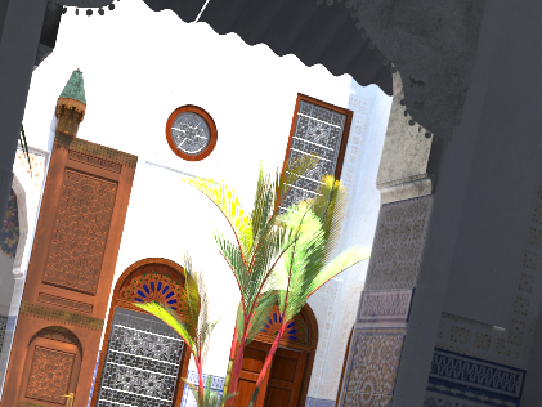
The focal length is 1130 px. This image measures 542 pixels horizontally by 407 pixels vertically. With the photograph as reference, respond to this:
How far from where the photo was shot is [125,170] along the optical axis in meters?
7.75

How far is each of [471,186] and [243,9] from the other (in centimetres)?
100

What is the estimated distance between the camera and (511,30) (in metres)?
3.51

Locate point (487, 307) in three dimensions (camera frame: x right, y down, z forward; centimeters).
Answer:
(65, 31, 339)

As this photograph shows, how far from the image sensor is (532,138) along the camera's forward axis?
3508 mm

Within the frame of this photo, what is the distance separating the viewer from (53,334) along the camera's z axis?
743 cm

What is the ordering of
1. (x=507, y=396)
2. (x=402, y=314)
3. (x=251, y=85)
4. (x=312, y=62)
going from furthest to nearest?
1. (x=251, y=85)
2. (x=312, y=62)
3. (x=507, y=396)
4. (x=402, y=314)

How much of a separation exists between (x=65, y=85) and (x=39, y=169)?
583 millimetres

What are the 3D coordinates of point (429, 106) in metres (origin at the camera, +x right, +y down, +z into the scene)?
(0.41, -0.24, 3.03)

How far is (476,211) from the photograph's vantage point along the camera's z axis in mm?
3399

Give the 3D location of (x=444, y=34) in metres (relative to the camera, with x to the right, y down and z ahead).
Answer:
(0.45, -0.43, 3.07)

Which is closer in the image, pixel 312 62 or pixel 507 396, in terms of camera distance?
pixel 507 396

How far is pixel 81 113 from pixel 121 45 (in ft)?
1.91

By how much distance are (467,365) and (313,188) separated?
770 centimetres

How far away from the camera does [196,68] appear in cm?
812

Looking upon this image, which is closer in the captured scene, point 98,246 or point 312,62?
point 312,62

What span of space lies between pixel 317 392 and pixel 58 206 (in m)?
2.32

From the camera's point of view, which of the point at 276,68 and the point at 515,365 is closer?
the point at 515,365

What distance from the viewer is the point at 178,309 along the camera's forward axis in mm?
7888

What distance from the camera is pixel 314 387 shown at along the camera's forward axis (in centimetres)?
824

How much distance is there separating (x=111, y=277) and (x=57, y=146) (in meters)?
0.92

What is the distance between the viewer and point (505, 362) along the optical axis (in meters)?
3.40

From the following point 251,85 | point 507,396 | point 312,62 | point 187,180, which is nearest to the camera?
point 507,396
